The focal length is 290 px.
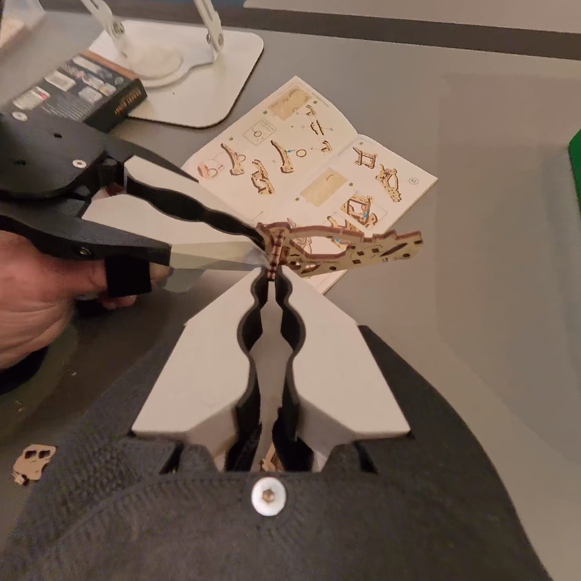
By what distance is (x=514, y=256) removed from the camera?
234 millimetres

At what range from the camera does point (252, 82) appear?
331 mm

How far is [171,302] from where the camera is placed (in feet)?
0.737

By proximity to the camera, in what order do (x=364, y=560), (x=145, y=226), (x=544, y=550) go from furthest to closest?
(x=544, y=550) > (x=145, y=226) > (x=364, y=560)

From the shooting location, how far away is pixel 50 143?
0.137 meters

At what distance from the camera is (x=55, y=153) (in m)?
0.135

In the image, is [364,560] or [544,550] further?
[544,550]

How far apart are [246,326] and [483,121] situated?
32.9 centimetres

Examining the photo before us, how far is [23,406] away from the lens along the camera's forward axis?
19.3 cm

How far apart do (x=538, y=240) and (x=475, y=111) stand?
14.8 centimetres

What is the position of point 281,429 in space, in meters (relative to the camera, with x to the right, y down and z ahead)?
(-0.007, 0.092, 0.186)

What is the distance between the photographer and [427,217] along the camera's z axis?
251 millimetres

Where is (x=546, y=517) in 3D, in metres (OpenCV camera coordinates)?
(0.143, 0.129, 0.168)

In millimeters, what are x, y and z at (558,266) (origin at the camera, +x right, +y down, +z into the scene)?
(199, -17, 230)

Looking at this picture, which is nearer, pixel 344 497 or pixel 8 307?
pixel 344 497

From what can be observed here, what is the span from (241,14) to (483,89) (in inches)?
12.49

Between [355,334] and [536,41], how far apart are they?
0.445m

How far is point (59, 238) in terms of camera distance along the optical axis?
0.116m

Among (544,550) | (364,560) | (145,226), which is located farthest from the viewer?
(544,550)

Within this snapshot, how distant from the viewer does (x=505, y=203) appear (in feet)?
0.834

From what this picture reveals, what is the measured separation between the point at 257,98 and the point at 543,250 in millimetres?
305

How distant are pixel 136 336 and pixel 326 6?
1.531 ft
